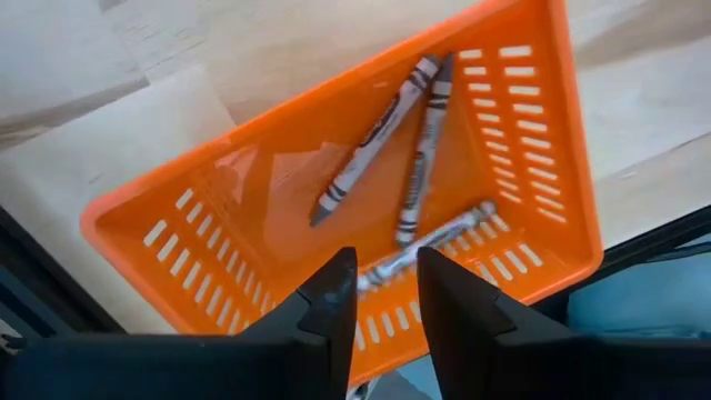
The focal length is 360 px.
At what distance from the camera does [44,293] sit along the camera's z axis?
0.542ft

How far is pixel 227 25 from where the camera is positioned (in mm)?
138

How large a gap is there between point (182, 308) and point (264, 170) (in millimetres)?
66

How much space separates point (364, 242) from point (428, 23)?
0.346 feet

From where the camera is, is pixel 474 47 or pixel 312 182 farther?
pixel 312 182

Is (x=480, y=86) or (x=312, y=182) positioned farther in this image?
(x=312, y=182)

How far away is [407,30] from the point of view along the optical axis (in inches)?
5.87

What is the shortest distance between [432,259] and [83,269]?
0.169 meters

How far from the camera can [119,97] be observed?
14.2cm

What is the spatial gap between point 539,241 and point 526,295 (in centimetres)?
2.7

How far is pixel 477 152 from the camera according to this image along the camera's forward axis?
0.173 m

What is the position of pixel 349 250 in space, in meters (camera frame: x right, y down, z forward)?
(-0.002, 0.013, 0.102)

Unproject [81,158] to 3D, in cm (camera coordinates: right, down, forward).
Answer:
(-11.6, -1.9, 14.9)

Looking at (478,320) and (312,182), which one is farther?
(312,182)

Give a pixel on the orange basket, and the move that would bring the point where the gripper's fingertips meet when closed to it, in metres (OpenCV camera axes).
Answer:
(533,156), offset (0.059, -0.037, 0.030)

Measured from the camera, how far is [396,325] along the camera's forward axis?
6.28 inches

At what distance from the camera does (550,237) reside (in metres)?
0.154

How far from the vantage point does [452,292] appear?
76 millimetres
